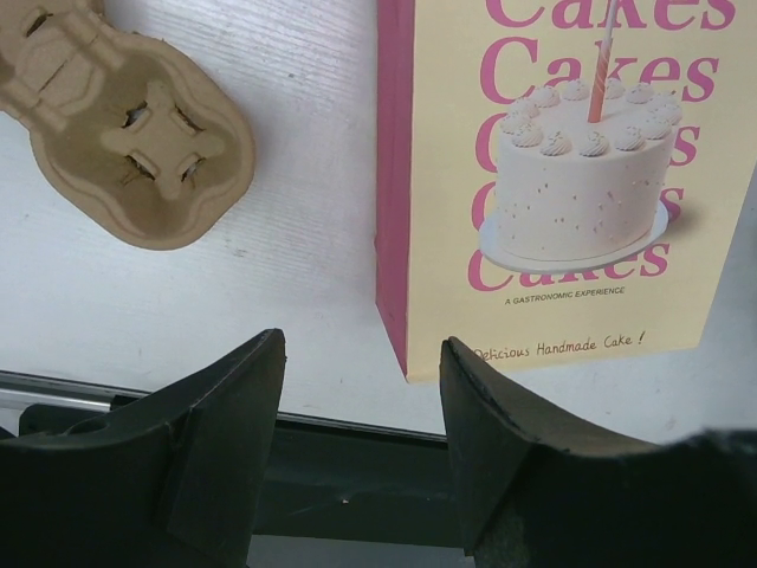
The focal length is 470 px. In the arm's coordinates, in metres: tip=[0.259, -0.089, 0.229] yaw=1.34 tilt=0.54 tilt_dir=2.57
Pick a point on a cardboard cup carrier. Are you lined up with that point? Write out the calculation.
Cardboard cup carrier: pixel (117, 117)
Where the gripper would land: (317, 205)
Offset right in the picture ≈ -0.117 m
Offset up in the picture ≈ 0.063 m
Picture right, in the arm's axes = (cos(yaw), sin(yaw)) = (cos(1.34), sin(1.34)) = (0.229, 0.973)
Picture up, in the arm's axes = (-sin(yaw), cos(yaw)) = (-0.973, 0.229)
Move = offset right · picture right + offset up · picture up = -0.117 · (0.229, 0.973) + 0.063 · (-0.973, 0.229) = (-0.088, -0.099) m
New position = tip + move = (0.259, -0.089) + (-0.088, -0.099) = (0.171, -0.188) m
Length of the move = √((-0.088)² + (-0.099)²) = 0.132 m
Lined up (within 0.02 m)? 0.132 ≥ 0.02, so no
